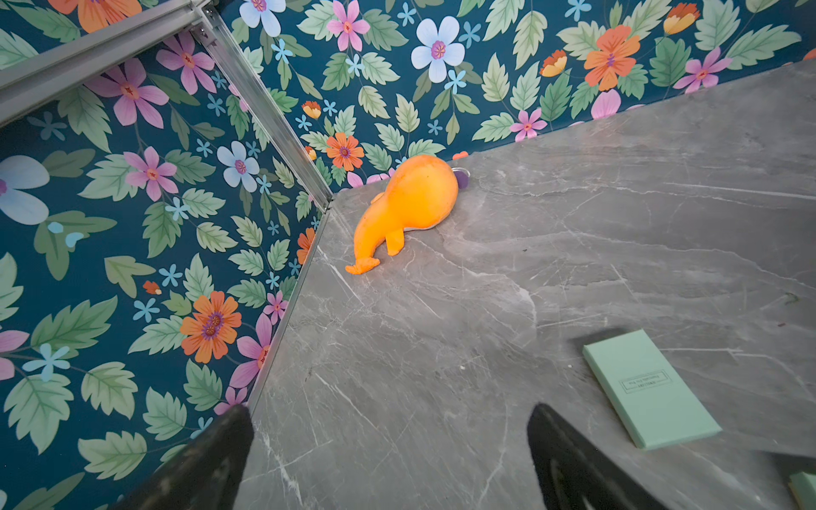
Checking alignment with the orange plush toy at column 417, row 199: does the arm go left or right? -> right
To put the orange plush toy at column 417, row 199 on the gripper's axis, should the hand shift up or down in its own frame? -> down
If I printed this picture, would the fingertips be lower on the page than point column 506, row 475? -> no
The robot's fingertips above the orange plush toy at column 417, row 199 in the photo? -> no
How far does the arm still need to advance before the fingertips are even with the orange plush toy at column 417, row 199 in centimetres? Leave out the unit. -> 36.7
